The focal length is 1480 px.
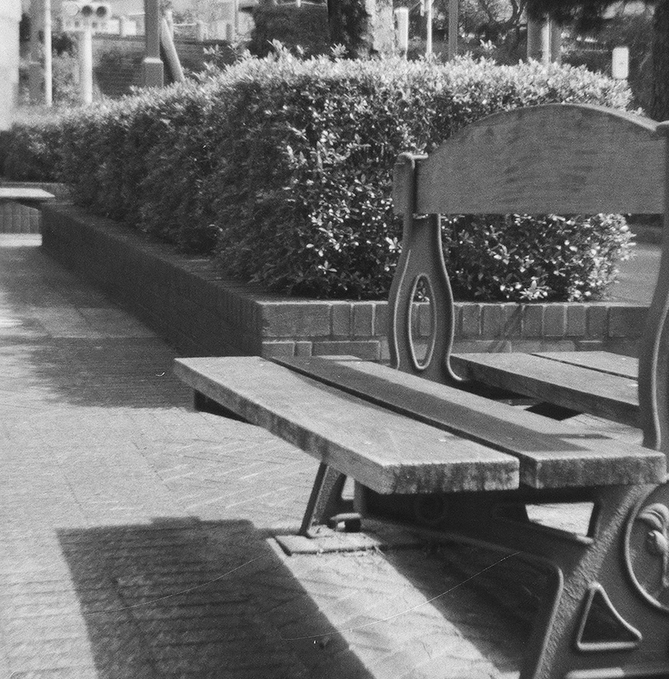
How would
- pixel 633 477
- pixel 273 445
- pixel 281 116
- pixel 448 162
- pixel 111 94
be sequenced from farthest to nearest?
pixel 111 94
pixel 281 116
pixel 273 445
pixel 448 162
pixel 633 477

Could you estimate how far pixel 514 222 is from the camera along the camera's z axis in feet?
23.4

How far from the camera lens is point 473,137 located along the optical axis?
3.89 meters

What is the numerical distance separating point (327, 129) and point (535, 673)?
175 inches

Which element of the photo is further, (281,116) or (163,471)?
(281,116)

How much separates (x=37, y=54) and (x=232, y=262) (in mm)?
5904

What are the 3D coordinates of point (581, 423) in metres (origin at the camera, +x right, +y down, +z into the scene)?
(0.60, 0.21, 3.60)

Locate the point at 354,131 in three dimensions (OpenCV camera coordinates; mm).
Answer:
(97, -994, 7075)

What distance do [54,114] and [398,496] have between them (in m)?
15.7

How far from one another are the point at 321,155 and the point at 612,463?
4415 mm

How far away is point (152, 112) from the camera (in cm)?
1097

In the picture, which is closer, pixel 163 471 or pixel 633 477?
pixel 633 477

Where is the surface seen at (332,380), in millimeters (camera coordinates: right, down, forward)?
(-6, 110, 3955)

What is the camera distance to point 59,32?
6.63ft

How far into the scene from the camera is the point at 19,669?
341 cm

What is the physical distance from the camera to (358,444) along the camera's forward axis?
2.89 metres

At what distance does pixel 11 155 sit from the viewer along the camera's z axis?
22767 millimetres

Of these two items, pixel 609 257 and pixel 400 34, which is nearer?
pixel 609 257

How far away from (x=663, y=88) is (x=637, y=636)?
73.6 feet

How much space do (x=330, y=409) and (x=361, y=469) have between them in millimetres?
715

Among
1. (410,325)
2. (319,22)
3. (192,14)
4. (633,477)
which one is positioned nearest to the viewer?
(633,477)

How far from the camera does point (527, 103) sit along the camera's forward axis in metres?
7.34

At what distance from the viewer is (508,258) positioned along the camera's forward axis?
713cm
